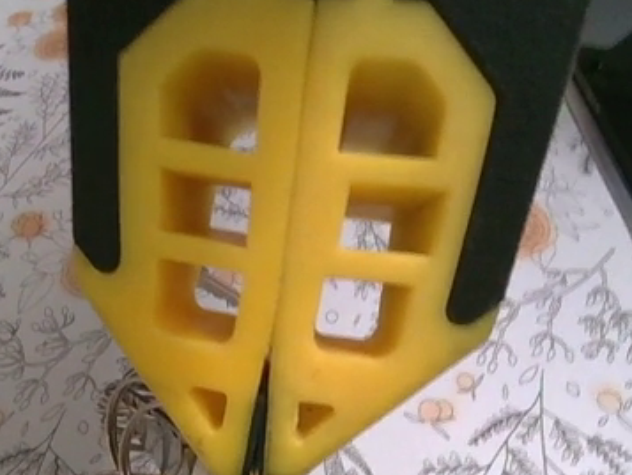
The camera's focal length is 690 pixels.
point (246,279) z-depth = 0.08 metres.
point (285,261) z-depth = 0.08 metres.
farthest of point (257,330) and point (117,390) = Point (117,390).
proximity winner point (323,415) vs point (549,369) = Point (323,415).
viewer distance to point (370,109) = 0.08 metres.
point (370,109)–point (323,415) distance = 0.04 metres.
